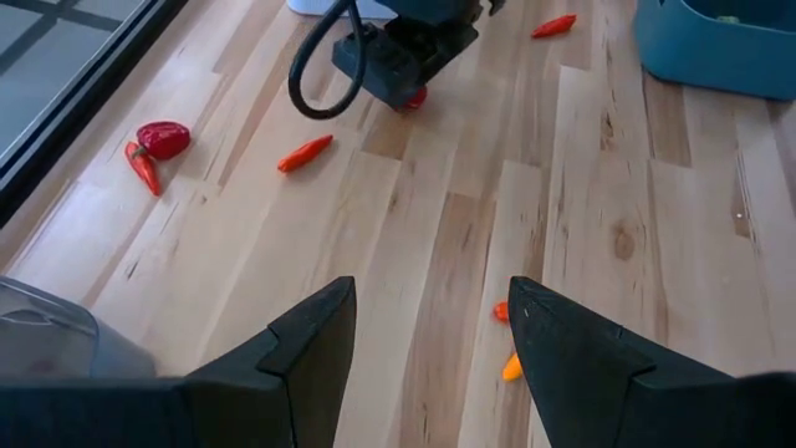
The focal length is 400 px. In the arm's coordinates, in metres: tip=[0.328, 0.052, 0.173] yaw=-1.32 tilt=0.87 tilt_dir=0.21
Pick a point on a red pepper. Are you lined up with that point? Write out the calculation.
Red pepper: at (142, 163)
Spot straight below the gripper: (404, 392)
Error right in the picture ≈ -0.212 m
Error up in the picture ≈ 0.167 m
Picture right, in the arm's axes = (cos(yaw), sin(yaw)) = (cos(-1.32), sin(-1.32)) = (0.248, -0.969)
Picture up, in the arm's axes = (-sin(yaw), cos(yaw)) = (0.969, 0.248)
Move = error right × picture right + error up × picture up = -0.212 × (0.248, -0.969) + 0.167 × (0.969, 0.248) = (0.109, 0.247) m
Goal = tip + move = (0.328, 0.052) + (0.109, 0.247) = (0.437, 0.299) m
Length of the move = √(0.109² + 0.247²) = 0.270 m
Lined up (within 0.02 m)? 0.270 ≥ 0.02, so no
